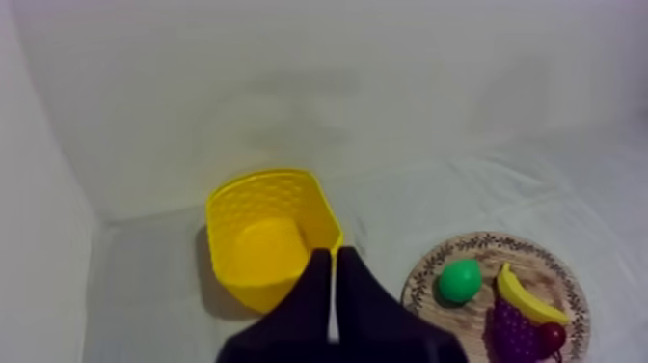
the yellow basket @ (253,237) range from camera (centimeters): 68
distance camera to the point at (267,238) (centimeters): 67
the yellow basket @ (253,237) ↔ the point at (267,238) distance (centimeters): 3
